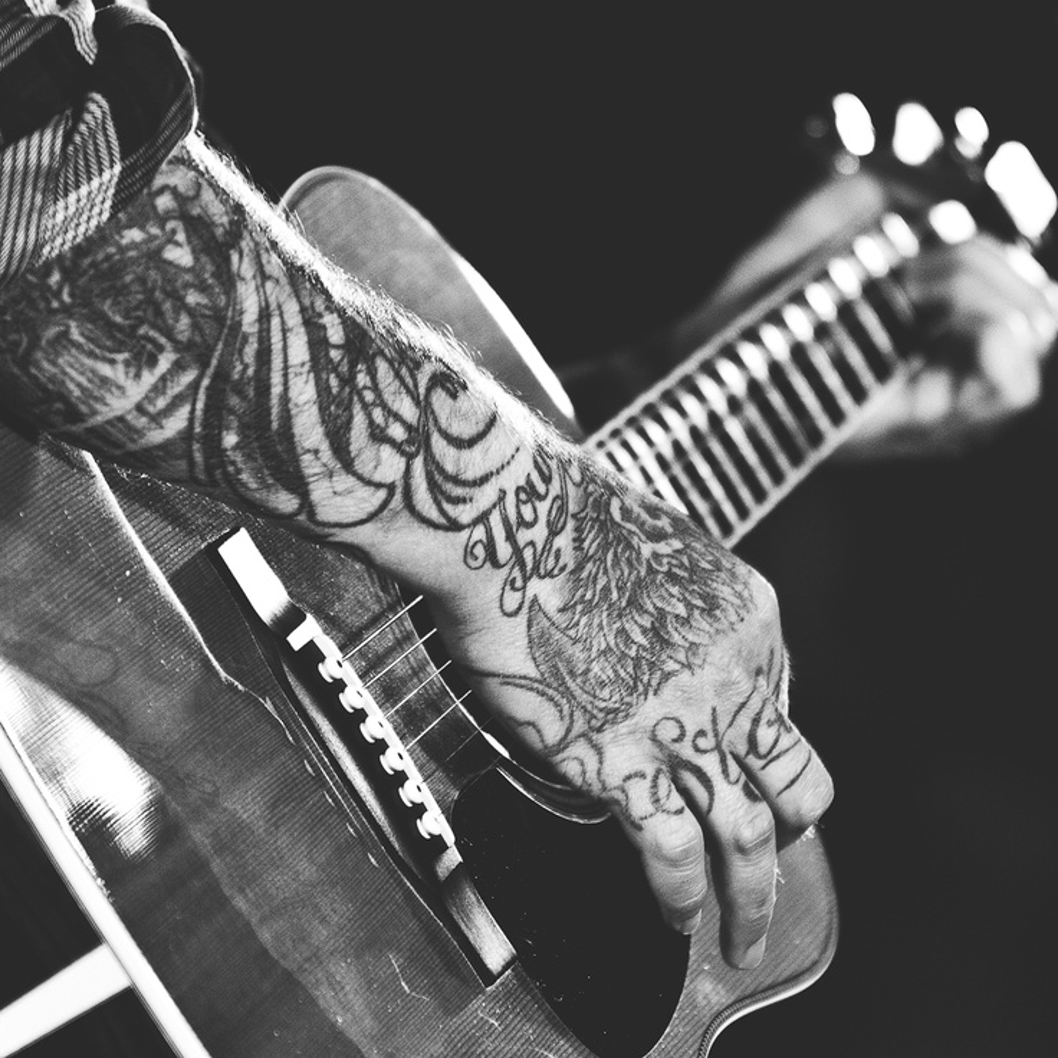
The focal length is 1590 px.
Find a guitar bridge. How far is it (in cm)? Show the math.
Position in the image: (371, 753)
Edges: (233, 534), (505, 969)
Apparent size = √((505 - 233)² + (969 - 534)²) = 513 px
Real size ≈ 14.9 cm
Distance = focal length · real size / apparent size = 1590 · 14.9 / 513 = 46.2 cm
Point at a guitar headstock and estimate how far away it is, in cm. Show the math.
Position in the image: (942, 161)
Edges: (815, 115), (1057, 207)
Apparent size = √((1057 - 815)² + (207 - 115)²) = 259 px
Real size ≈ 12.7 cm
Distance = focal length · real size / apparent size = 1590 · 12.7 / 259 = 78.0 cm
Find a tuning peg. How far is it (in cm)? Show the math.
Position in the image: (916, 134)
Edges: (910, 102), (922, 164)
Apparent size = √((922 - 910)² + (164 - 102)²) = 63 px
Real size ≈ 3.0 cm
Distance = focal length · real size / apparent size = 1590 · 3.0 / 63 = 75.7 cm
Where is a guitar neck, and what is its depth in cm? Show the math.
Position in the image: (772, 387)
Edges: (657, 493), (933, 232)
Apparent size = √((933 - 657)² + (493 - 232)²) = 380 px
Real size ≈ 16.8 cm
Distance = focal length · real size / apparent size = 1590 · 16.8 / 380 = 70.3 cm
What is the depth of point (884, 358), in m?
0.761
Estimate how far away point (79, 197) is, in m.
0.370
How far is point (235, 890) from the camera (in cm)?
43.4
